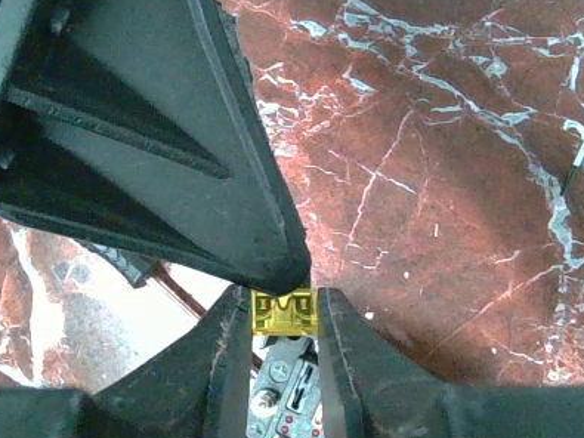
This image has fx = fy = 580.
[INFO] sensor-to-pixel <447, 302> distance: 10 inches
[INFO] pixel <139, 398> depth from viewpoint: 3 inches
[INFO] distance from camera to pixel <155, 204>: 5 inches
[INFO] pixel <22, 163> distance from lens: 5 inches
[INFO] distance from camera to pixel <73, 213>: 5 inches
